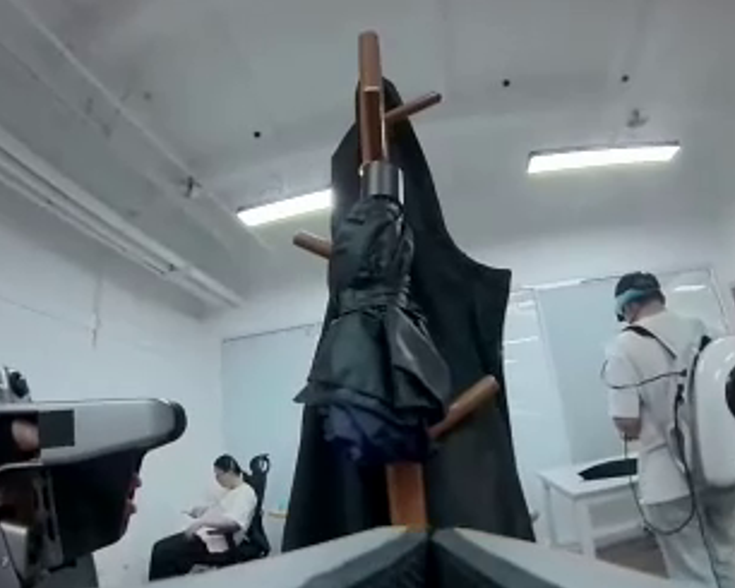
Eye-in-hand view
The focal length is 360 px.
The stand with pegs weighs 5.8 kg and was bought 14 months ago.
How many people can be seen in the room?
There are two people in the room.
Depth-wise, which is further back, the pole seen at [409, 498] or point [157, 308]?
Point [157, 308]
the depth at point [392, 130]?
47 centimeters
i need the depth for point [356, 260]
29 centimeters
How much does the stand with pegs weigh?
5.8 kg
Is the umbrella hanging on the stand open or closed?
The umbrella is closed.
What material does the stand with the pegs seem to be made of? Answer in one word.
Wood
